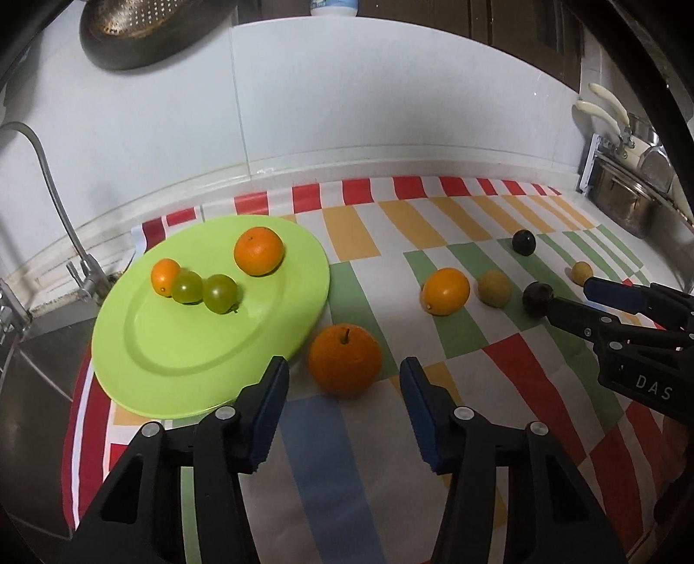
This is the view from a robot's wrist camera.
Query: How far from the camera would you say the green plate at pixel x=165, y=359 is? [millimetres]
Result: About 156 millimetres.
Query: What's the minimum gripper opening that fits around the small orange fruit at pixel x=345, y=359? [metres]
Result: Something like 0.038 metres.
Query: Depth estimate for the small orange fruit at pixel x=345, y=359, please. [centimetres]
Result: It's roughly 12.8 centimetres from the lens.
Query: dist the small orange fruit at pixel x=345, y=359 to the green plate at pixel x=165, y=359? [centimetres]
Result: Roughly 13.2 centimetres in a straight line.
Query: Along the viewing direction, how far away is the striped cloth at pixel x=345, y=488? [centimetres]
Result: That's 10.6 centimetres.
